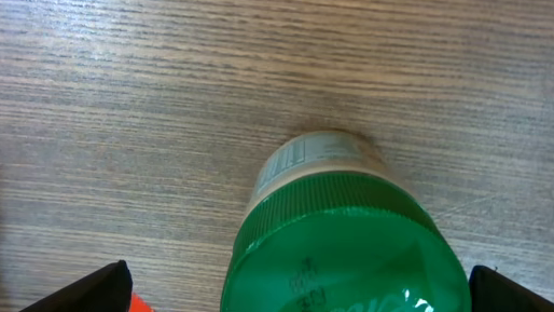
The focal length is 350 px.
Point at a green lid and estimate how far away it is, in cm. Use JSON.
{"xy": [346, 280], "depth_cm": 8.3}
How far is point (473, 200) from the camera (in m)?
0.171
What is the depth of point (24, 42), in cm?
15.4
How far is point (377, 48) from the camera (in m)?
0.152
